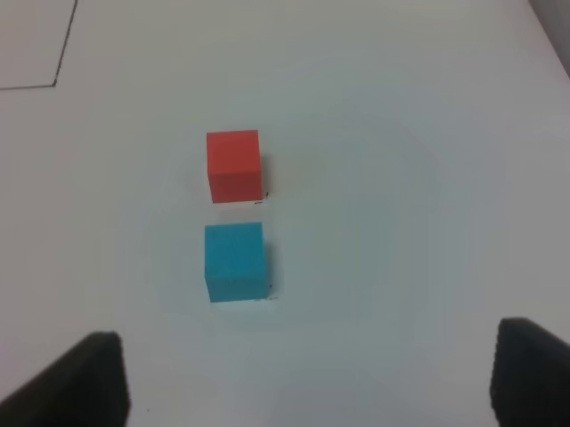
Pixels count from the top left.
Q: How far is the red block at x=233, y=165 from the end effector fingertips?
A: 29.4 centimeters
